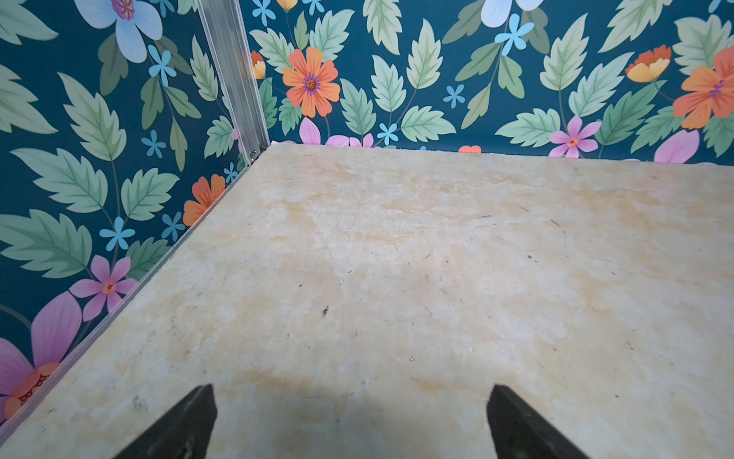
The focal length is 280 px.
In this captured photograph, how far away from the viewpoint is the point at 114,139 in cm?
28.7

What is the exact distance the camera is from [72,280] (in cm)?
25.2

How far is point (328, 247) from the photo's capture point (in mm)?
277

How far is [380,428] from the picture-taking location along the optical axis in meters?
0.162

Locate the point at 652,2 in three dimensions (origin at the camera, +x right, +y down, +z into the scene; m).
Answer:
(0.291, -0.216, 0.310)

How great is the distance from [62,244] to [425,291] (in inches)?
12.93

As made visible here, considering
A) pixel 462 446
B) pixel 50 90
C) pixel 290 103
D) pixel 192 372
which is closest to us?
pixel 462 446

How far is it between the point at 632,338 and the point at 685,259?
0.118 m

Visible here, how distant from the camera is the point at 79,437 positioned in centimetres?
15.8

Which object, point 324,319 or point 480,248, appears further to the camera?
point 480,248

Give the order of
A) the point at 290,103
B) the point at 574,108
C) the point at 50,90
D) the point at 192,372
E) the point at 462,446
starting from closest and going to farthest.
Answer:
the point at 462,446, the point at 192,372, the point at 50,90, the point at 574,108, the point at 290,103

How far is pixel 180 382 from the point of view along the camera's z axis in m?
0.182

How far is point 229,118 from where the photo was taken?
0.423m

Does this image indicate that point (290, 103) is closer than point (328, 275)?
No

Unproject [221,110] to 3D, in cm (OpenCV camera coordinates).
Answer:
(-21.4, -16.2, 41.2)

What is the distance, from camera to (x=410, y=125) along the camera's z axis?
16.42 inches

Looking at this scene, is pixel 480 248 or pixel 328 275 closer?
pixel 328 275

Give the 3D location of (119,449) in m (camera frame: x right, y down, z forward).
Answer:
(-0.144, 0.120, 0.154)

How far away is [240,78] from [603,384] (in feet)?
1.638

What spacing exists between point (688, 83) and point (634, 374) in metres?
0.345

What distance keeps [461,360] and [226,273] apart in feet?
0.683

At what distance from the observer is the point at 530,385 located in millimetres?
180

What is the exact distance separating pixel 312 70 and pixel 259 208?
0.669ft
